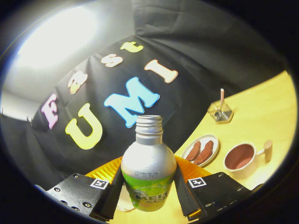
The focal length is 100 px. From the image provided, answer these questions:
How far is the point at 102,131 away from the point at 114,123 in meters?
0.105

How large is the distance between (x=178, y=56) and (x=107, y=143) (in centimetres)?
103.8

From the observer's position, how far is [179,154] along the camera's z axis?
52.5 cm

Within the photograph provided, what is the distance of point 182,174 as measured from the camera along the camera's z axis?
0.267ft

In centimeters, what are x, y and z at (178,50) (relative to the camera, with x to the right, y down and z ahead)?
(28.5, -68.7, 79.4)

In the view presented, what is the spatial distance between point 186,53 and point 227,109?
0.719 m

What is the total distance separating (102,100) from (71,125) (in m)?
0.325

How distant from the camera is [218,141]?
0.321 m

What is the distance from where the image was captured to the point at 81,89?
68.6 cm

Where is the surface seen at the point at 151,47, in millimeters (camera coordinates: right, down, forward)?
(20, -807, 898)

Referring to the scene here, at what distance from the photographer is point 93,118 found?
0.622 metres

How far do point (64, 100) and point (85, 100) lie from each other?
0.255 m

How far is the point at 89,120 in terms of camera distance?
614 mm

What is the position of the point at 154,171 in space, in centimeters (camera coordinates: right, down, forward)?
(0.5, 6.4, 8.0)

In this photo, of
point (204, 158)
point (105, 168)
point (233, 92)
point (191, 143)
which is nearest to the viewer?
point (105, 168)

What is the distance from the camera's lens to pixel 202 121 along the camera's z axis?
24.35 inches

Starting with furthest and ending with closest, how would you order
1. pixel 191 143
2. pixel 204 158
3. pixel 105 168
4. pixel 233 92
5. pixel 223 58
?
pixel 233 92
pixel 223 58
pixel 191 143
pixel 204 158
pixel 105 168

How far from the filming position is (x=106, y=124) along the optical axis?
2.030 ft

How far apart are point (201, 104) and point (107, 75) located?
788 mm

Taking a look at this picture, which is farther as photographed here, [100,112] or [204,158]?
[100,112]

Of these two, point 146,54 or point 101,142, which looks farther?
point 146,54

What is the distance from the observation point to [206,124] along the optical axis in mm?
555

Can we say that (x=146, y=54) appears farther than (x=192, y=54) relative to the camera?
Yes
